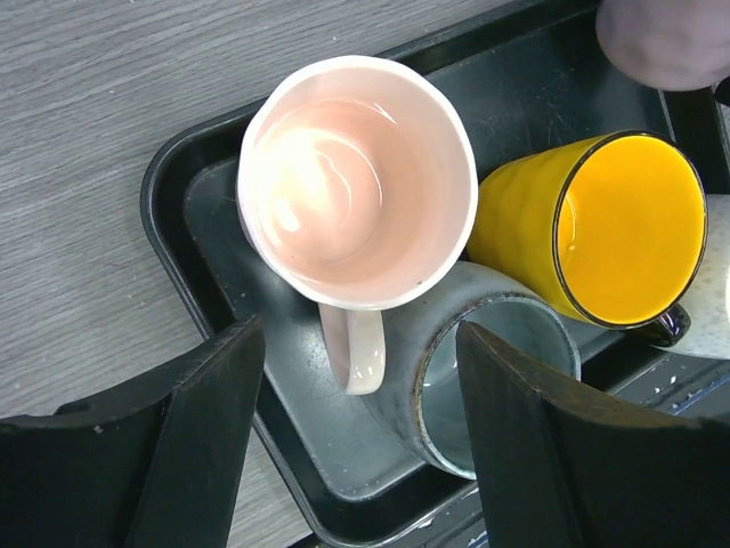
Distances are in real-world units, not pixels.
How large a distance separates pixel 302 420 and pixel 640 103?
0.975 ft

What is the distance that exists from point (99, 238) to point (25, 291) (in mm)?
40

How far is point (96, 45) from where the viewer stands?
0.203 metres

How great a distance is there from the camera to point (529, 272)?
209 mm

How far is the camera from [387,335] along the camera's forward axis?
18.7 centimetres

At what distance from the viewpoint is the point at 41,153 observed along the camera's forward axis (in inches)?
7.91

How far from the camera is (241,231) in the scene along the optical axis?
22.9 cm

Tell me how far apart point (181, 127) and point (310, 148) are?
0.064 m

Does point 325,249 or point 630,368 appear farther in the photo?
point 630,368

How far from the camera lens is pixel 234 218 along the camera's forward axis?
0.748ft

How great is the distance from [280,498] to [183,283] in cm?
13.4

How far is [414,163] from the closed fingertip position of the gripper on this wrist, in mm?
81

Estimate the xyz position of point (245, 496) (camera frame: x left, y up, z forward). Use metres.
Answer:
(0.066, -0.121, 0.245)

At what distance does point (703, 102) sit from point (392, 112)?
0.788 ft

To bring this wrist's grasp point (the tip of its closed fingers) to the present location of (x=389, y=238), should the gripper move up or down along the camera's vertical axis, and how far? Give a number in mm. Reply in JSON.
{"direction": "up", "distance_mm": 34}

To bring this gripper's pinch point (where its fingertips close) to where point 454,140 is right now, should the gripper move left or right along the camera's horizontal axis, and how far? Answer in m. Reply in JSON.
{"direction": "right", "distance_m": 0.036}

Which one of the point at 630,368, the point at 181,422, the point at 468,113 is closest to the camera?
the point at 181,422

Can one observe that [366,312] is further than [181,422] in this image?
Yes

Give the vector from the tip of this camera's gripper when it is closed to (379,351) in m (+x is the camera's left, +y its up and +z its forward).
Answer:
(-0.008, -0.012, 0.022)

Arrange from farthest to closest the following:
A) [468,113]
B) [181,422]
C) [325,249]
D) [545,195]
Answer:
1. [468,113]
2. [325,249]
3. [545,195]
4. [181,422]

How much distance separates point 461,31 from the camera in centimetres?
23.2

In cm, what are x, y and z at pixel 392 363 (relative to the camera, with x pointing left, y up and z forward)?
(-1.1, -3.5, 18.1)

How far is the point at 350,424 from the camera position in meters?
0.259

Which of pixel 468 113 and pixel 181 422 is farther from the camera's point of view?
pixel 468 113

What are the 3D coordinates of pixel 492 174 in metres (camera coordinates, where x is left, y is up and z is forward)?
(-0.073, 0.058, 0.255)

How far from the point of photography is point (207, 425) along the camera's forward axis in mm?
95

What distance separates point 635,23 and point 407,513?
28.4 centimetres
